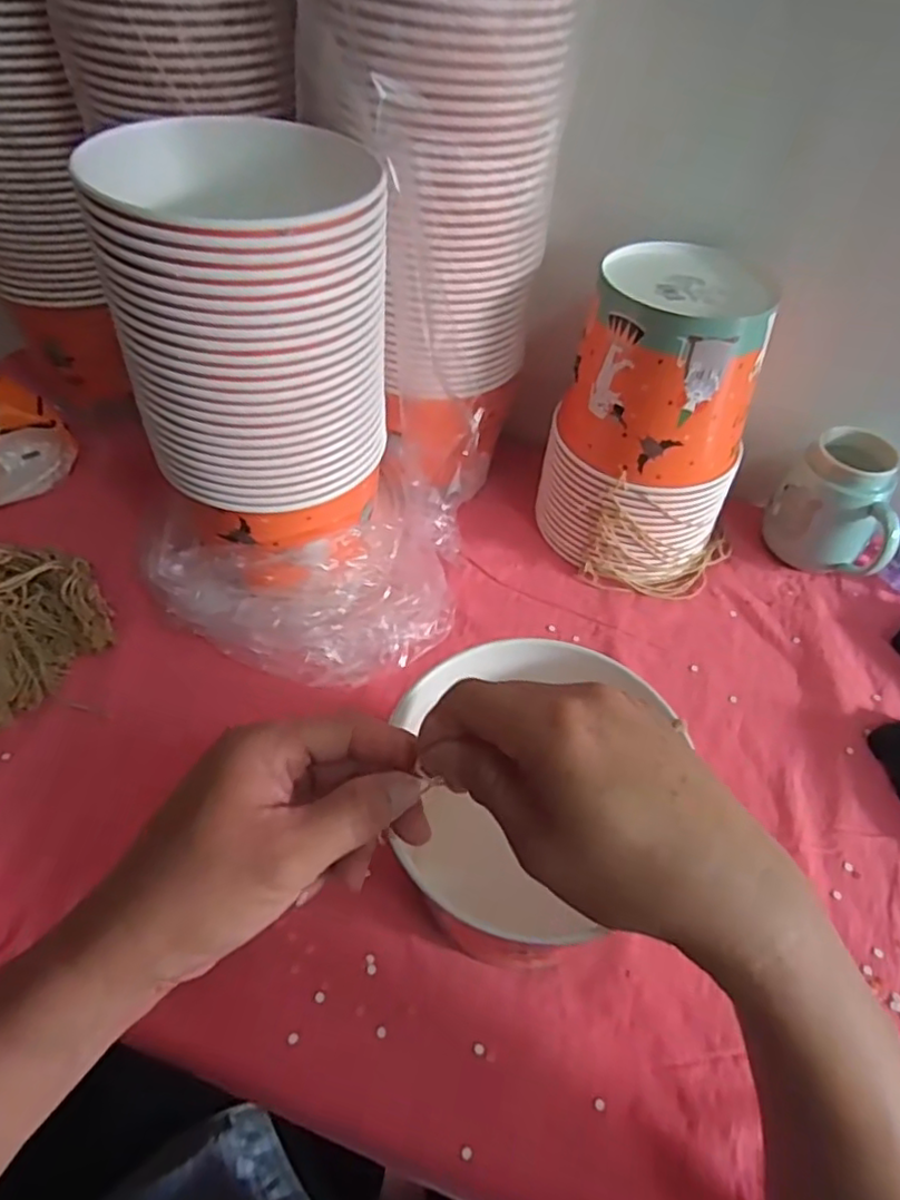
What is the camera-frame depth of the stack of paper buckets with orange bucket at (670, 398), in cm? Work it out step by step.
Edges: (700, 245), (611, 583)
Real size parallel to the image plane ≈ 28.8 cm
Size in the image = sqrt((700 - 611)^2 + (583 - 245)^2) = 350 px
Focal length ≈ 690 px
Distance = focal length * real size / size in the image = 690 * 28.8 / 350 = 56.8 cm
